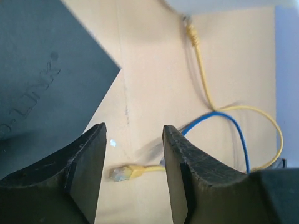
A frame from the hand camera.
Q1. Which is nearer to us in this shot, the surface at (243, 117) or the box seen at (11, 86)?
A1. Closer: the box seen at (11, 86)

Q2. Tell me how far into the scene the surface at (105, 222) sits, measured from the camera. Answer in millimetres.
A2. Maybe 248 millimetres.

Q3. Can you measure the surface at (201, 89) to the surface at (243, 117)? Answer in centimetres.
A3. The distance is about 18.5 centimetres.

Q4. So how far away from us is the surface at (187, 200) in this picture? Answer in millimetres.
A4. 71 millimetres.

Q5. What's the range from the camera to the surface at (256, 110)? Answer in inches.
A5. About 22.3 inches.

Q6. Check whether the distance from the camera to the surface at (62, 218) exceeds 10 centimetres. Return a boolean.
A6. false

